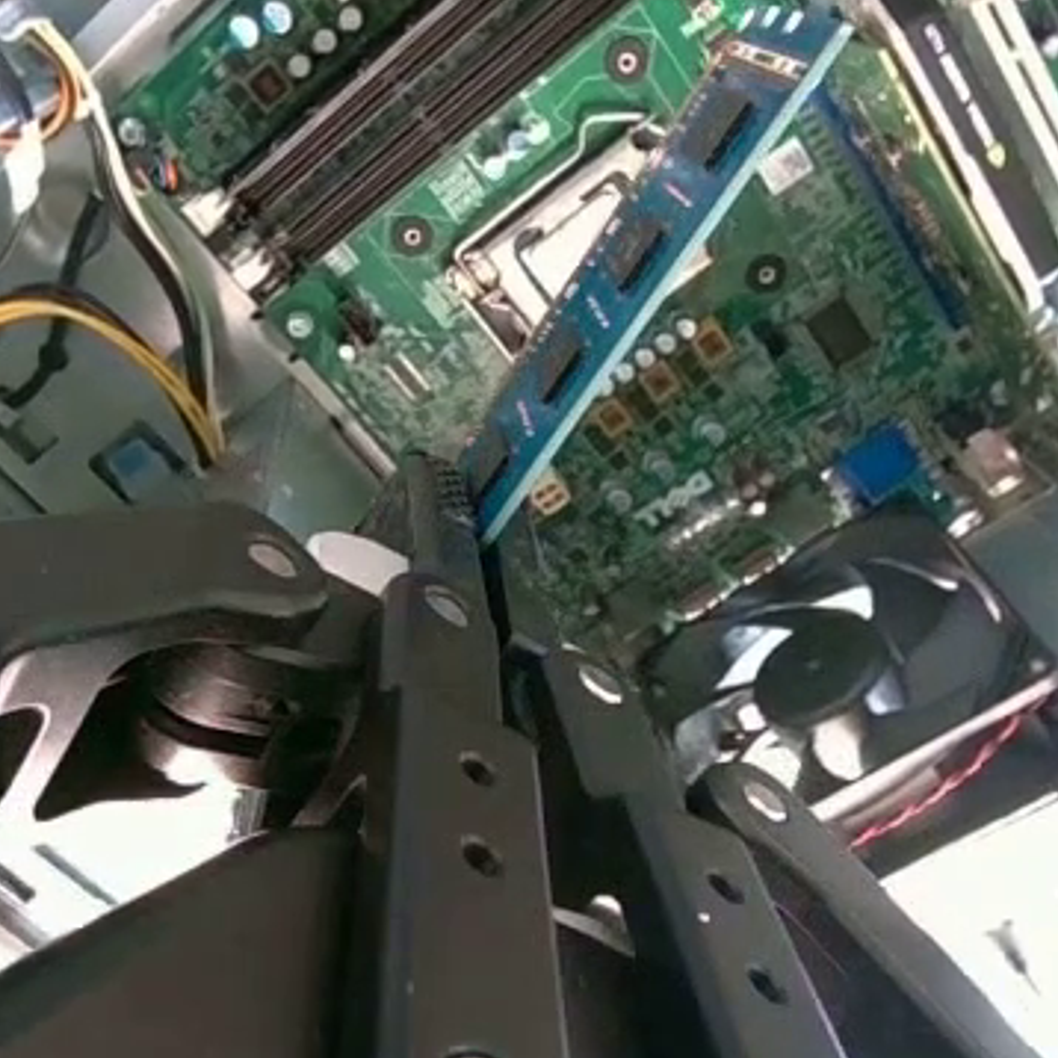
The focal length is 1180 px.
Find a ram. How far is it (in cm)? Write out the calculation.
Location: (681, 208)
Endpoints: (474, 485), (810, 13)
Size in pixels = √((810 - 474)² + (485 - 13)²) = 579 px
Actual size ≈ 7.2 cm
Depth = focal length × actual size / size in pixels = 1180 × 7.2 / 579 = 14.7 cm
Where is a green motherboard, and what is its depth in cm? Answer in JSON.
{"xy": [843, 356], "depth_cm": 35.7}
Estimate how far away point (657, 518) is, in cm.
38.8
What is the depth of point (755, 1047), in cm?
7.8
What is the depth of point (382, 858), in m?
0.084
